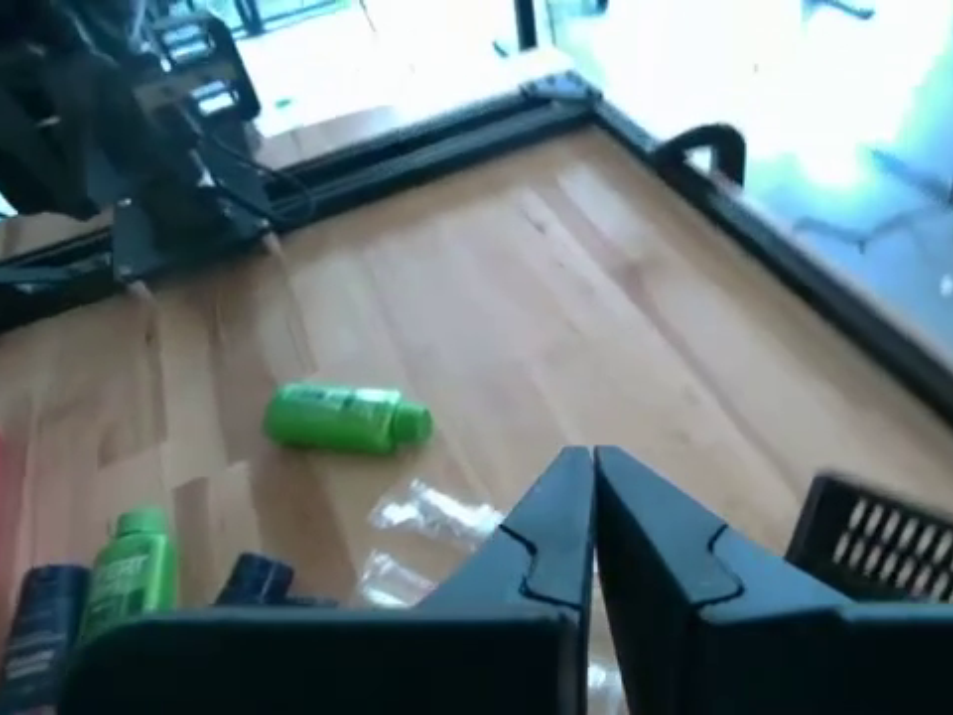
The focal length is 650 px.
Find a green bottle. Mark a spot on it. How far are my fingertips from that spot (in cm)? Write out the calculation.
Where the fingertips would meet: at (602, 466), depth ~ 10.9 cm
Green bottle: at (320, 416), depth ~ 37.6 cm
Ahead = object depth - fingertip depth = 37.6 - 10.9 = 26.7 cm
Right of the fingertips ~ -13.9 cm
Down from the fingertips ~ 1.6 cm
Straight-line distance = sqrt(ahead**2 + right**2 + down**2) = sqrt(26.7**2 + (-13.9)**2 + 1.6**2) = 30.1 cm
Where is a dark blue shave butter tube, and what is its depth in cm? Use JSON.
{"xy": [38, 644], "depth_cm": 30.0}
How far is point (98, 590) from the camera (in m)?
0.314
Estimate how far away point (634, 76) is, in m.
2.513
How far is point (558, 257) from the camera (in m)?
0.487
